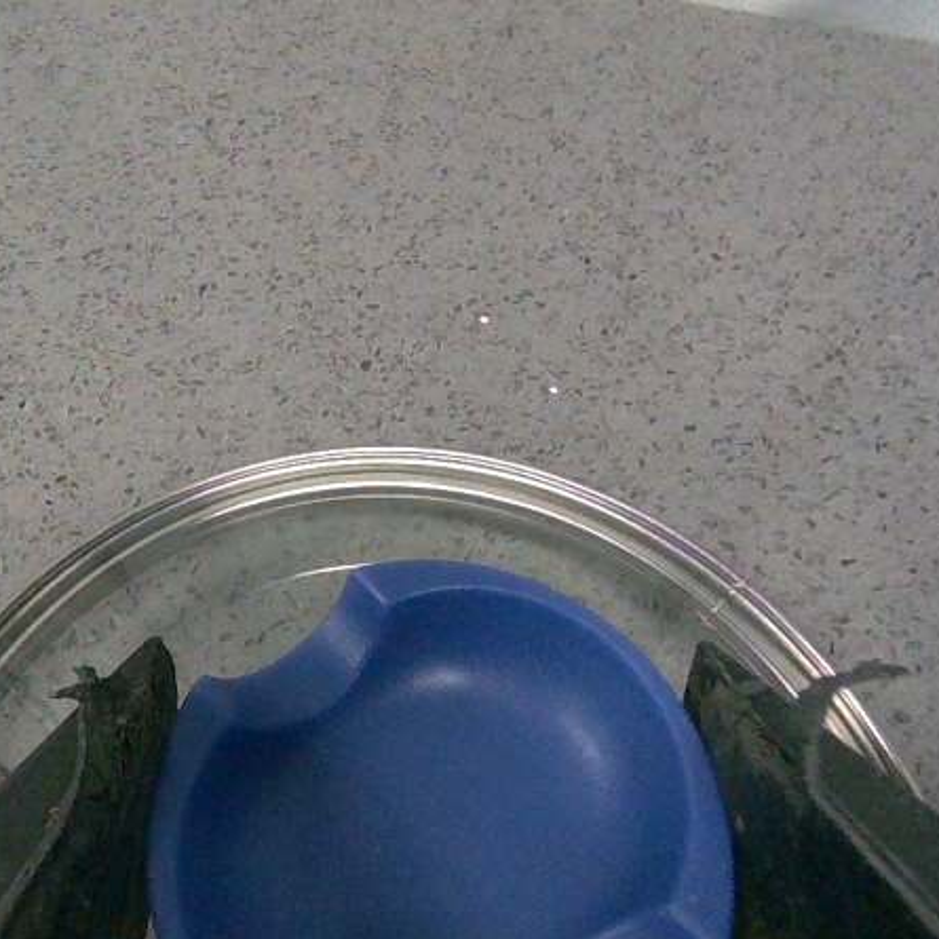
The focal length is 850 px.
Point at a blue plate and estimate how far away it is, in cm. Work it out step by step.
Pixel: (452, 811)
Opposite edges: (159, 787), (716, 787)
Apparent size = 716 - 159 = 557 px
True size: about 5.6 cm
Depth = focal length * true size / apparent size = 850 * 5.6 / 557 = 8.5 cm
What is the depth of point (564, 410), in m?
0.200
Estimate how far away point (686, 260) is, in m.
0.226
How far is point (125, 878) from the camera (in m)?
0.080
